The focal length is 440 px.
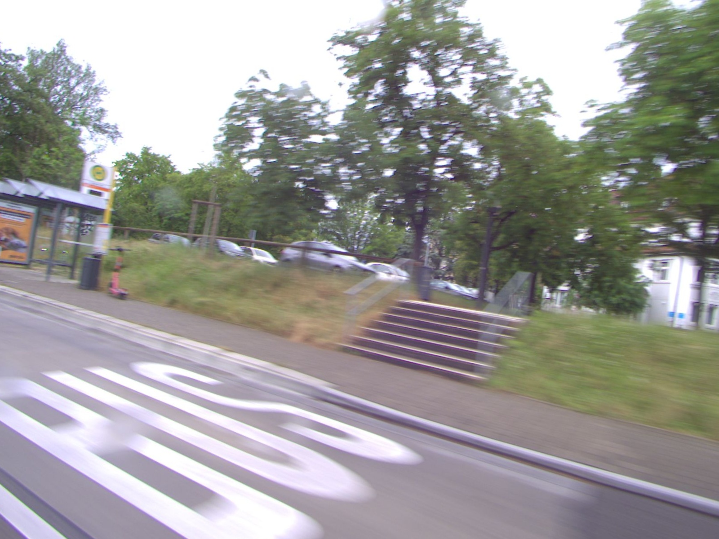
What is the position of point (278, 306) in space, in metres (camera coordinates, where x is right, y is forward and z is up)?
(-1.81, 10.15, -0.80)

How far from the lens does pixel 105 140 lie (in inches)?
1384

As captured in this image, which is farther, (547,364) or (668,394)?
(547,364)

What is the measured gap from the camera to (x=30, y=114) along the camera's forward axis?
2517 centimetres

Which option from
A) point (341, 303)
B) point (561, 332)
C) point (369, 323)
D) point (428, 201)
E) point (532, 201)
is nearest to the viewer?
point (561, 332)

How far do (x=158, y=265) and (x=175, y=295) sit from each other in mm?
2755

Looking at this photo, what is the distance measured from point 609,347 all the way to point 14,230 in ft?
59.8

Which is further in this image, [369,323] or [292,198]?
[292,198]

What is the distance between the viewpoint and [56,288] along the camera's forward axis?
474 inches

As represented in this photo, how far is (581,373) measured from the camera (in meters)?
6.76

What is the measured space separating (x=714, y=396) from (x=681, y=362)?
3.06 feet

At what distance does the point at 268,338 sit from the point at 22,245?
43.4 ft

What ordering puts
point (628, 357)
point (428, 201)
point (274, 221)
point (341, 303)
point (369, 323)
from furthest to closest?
point (428, 201), point (274, 221), point (341, 303), point (369, 323), point (628, 357)

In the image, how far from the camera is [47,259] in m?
15.8

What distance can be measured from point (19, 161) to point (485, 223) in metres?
25.4

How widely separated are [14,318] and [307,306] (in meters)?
5.22

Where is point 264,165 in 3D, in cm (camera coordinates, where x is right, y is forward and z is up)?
(-266, 1270, 279)

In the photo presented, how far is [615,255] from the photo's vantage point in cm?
2069

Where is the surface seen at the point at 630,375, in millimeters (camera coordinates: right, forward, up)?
(4151, 6533, -1558)

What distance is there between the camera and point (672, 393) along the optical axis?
19.8 feet

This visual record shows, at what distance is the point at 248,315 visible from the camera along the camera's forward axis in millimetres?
9707

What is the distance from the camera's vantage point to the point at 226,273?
41.1 ft

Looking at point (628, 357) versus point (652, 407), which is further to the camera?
point (628, 357)
